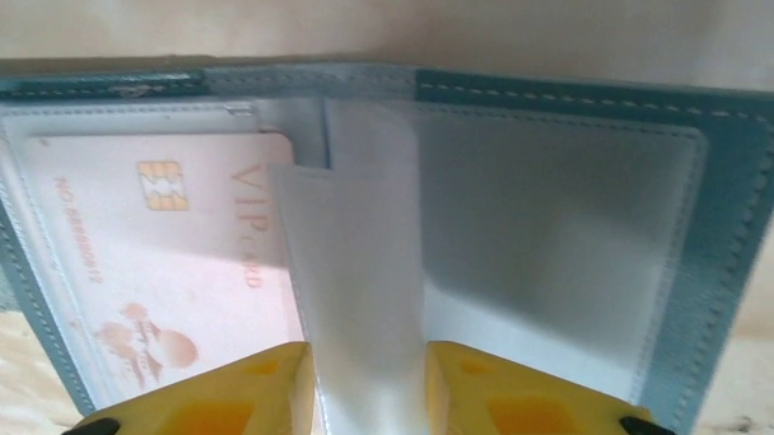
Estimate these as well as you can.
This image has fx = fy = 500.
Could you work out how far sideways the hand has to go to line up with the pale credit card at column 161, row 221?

For the pale credit card at column 161, row 221: 1.7 inches to the left.

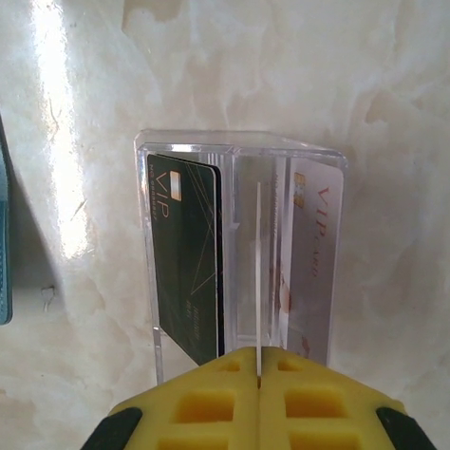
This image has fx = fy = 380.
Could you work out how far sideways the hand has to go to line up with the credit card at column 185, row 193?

For the credit card at column 185, row 193: 1.1 inches to the left.

